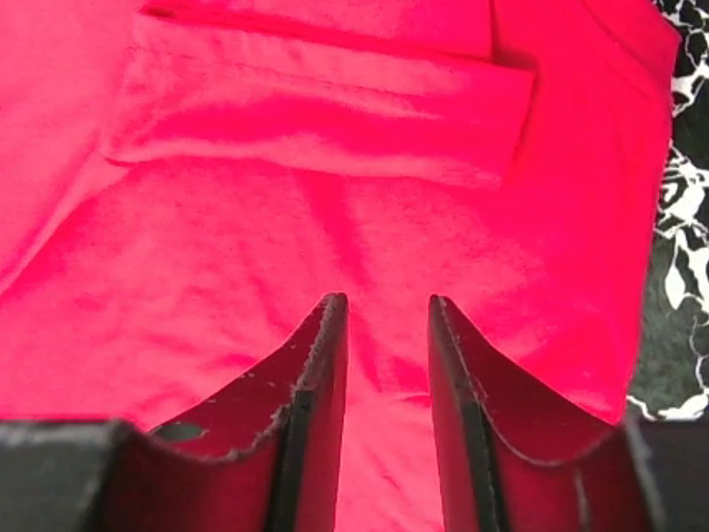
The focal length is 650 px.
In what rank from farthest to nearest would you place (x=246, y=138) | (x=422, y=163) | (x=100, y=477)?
(x=246, y=138) → (x=422, y=163) → (x=100, y=477)

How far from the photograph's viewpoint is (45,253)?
36.4cm

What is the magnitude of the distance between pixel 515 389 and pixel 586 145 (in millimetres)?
150

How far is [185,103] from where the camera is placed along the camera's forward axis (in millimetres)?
274

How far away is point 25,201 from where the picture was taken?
0.354m

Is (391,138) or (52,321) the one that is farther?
(52,321)

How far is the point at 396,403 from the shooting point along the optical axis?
0.303 metres

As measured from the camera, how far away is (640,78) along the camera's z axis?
201 mm

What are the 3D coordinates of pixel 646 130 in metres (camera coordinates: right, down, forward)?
(0.098, -0.045, 0.209)

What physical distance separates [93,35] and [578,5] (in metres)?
0.210

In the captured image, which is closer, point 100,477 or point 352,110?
point 100,477

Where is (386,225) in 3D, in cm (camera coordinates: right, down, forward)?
(1.3, -1.7, 26.9)

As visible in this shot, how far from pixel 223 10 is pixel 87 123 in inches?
3.91

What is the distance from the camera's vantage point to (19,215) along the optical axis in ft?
1.185

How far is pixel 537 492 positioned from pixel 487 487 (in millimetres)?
20

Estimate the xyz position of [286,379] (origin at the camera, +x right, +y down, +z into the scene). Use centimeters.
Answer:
(-1.0, 1.7, 9.8)

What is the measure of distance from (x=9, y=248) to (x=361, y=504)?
241 millimetres

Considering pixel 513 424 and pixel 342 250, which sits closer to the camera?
pixel 513 424

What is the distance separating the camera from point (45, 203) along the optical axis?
34.7 cm

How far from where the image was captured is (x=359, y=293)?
0.289 meters

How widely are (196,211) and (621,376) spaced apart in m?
0.198

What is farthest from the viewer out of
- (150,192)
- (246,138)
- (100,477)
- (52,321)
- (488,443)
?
(52,321)

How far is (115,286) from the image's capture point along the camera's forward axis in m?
0.352
